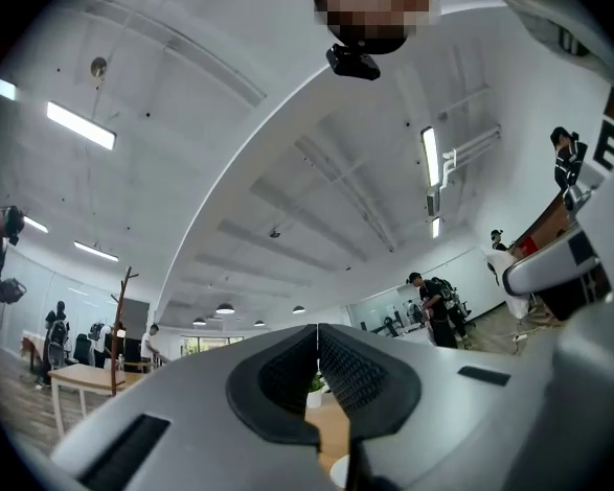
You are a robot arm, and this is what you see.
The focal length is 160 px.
Give me the depth of the surface at (341, 138). Roughly is fine.
2.1 meters
Which sits in front relative to the camera, the surface at (401, 163) or the surface at (274, 252)?
the surface at (401, 163)
Camera distance of the surface at (386, 134)? Roughly is fine.
2.0 meters
